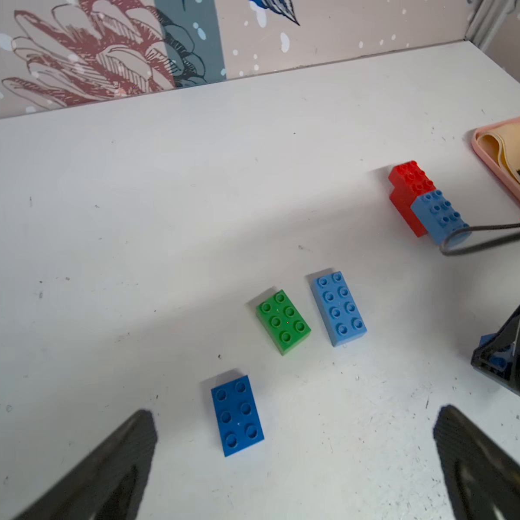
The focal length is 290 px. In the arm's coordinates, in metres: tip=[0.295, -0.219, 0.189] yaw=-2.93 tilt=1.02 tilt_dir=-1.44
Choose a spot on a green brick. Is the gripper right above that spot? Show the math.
Green brick: pixel (279, 316)
Going straight down, the gripper lands at: (265, 434)
Offset right in the image ≈ 0.009 m
Offset up in the image ≈ 0.090 m
Image right, in the arm's axes = (cos(yaw), sin(yaw)) = (cos(-2.93), sin(-2.93)) = (-0.978, -0.210)
Image up, in the arm's axes = (-sin(yaw), cos(yaw)) = (0.210, -0.978)
Move = offset right · image right + offset up · image up = 0.009 · (-0.978, -0.210) + 0.090 · (0.210, -0.978) = (0.010, -0.090) m
Target = tip + move = (0.295, -0.219) + (0.010, -0.090) = (0.305, -0.309) m
Length of the move = √(0.010² + (-0.090)²) = 0.091 m
Lined up (within 0.02 m)? 0.091 ≥ 0.02, so no
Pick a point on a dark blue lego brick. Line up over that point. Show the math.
Dark blue lego brick: pixel (236, 410)
Going straight down, the gripper lands at: (265, 434)
Offset right in the image ≈ -0.024 m
Offset up in the image ≈ 0.015 m
Image right, in the arm's axes = (cos(yaw), sin(yaw)) = (cos(-2.93), sin(-2.93)) = (-0.978, -0.210)
Image up, in the arm's axes = (-sin(yaw), cos(yaw)) = (0.210, -0.978)
Move = offset right · image right + offset up · image up = -0.024 · (-0.978, -0.210) + 0.015 · (0.210, -0.978) = (0.027, -0.010) m
Target = tip + move = (0.295, -0.219) + (0.027, -0.010) = (0.322, -0.229) m
Length of the move = √(0.027² + (-0.010)²) = 0.029 m
Lined up already (within 0.02 m)? 0.029 ≥ 0.02, so no
